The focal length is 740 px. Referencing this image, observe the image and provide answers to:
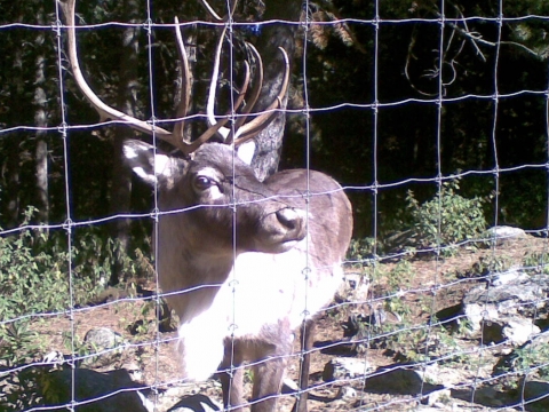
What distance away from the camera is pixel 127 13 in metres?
9.52

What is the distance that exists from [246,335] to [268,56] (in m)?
4.32

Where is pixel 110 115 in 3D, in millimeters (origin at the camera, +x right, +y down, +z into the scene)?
(-731, -405, 3285)

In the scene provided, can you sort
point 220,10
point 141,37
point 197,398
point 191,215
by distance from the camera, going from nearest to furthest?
point 191,215 < point 197,398 < point 220,10 < point 141,37

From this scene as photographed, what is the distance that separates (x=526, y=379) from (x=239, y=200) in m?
2.36

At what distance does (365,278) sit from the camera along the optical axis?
715cm

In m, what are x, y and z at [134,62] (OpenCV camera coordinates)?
(-1.82, -1.86, 9.60)

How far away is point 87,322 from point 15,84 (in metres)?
6.89

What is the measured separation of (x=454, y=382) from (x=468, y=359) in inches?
13.3

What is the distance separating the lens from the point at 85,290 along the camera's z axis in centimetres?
769

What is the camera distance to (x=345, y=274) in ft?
24.7

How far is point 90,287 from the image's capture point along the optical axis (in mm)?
7903

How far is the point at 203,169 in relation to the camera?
132 inches

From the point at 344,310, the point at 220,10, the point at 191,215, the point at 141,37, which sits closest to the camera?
the point at 191,215

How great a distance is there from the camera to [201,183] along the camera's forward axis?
11.0 feet

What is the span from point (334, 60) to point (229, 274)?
36.5 ft

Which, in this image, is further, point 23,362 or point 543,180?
point 543,180

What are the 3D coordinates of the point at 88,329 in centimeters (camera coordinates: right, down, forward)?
(-164, 108, 643)

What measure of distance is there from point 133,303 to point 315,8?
376 centimetres

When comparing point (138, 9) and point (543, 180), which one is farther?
point (543, 180)

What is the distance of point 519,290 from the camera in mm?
5990

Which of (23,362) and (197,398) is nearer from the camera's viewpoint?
(23,362)

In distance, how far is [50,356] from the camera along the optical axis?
16.0 feet
